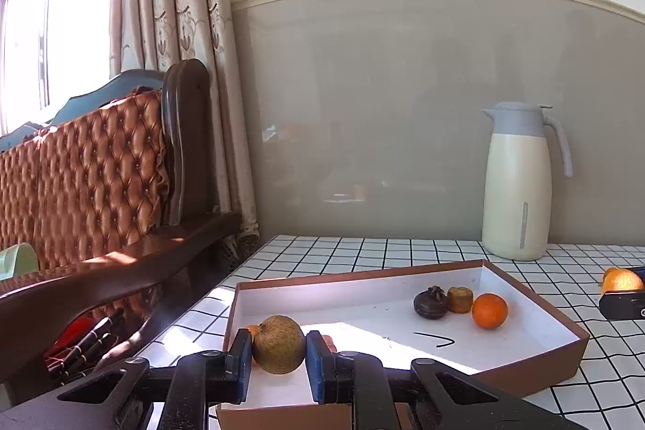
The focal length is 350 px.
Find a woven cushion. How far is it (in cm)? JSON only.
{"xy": [102, 163], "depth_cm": 66.8}
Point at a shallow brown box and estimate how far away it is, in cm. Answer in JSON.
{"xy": [366, 310], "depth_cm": 41.2}
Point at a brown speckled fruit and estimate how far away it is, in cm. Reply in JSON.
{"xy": [278, 350], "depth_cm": 13.7}
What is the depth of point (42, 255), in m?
0.765
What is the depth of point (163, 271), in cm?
49.3
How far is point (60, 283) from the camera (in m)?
0.320
